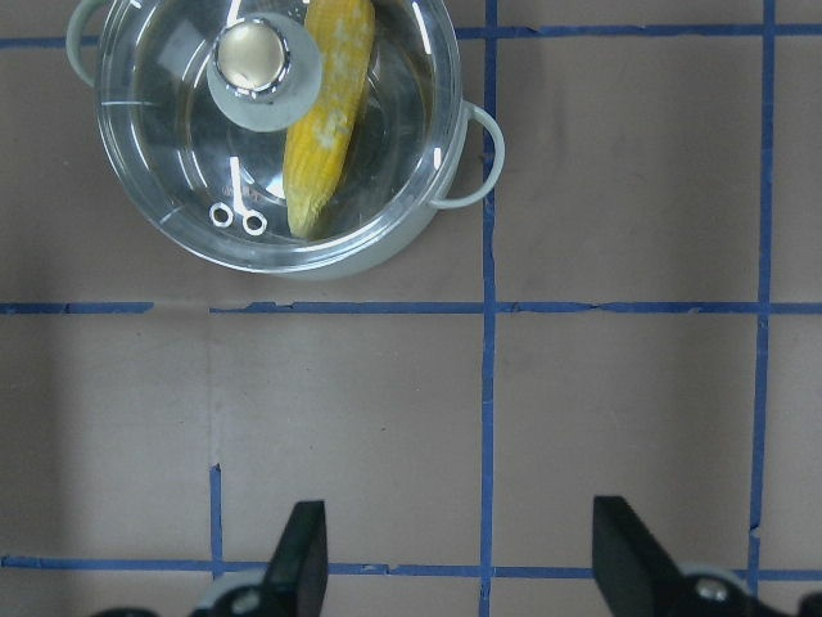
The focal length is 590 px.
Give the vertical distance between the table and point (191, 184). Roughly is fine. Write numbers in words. Nine centimetres.
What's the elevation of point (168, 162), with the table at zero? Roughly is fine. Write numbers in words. Ten centimetres.
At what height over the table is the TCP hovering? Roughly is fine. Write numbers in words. Thirty-seven centimetres.
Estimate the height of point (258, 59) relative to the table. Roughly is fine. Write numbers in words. Nineteen centimetres.
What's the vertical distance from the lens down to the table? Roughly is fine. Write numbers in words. Fifty-three centimetres.
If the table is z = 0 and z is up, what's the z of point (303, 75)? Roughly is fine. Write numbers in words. Seventeen centimetres.
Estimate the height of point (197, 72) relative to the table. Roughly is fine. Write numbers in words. Seven centimetres.
